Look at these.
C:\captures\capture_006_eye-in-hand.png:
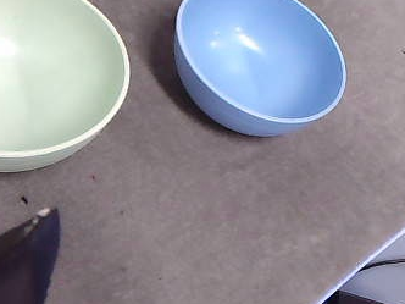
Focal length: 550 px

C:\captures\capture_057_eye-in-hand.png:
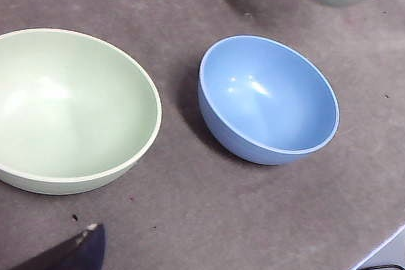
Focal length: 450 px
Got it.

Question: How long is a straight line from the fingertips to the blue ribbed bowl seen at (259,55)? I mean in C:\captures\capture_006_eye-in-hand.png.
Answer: 351 mm

